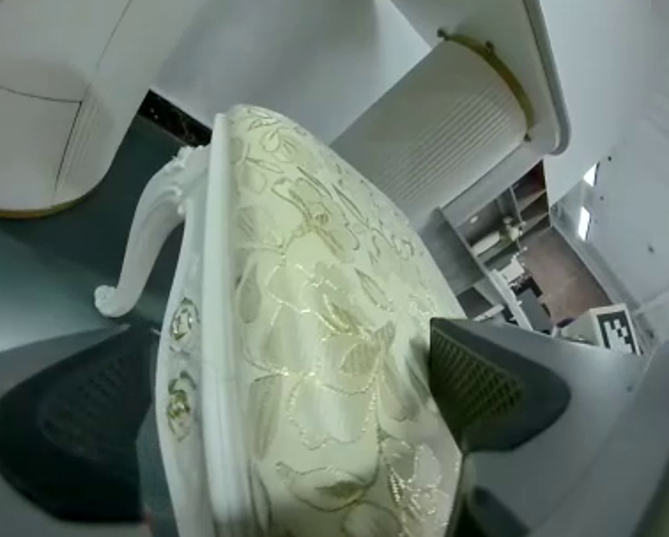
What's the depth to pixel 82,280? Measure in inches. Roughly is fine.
About 13 in

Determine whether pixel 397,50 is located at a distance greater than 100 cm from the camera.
No

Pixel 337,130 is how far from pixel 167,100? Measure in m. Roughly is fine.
About 0.56 m

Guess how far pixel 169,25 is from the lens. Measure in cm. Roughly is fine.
About 20 cm

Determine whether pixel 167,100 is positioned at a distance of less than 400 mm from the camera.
No

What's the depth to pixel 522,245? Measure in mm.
About 1751 mm

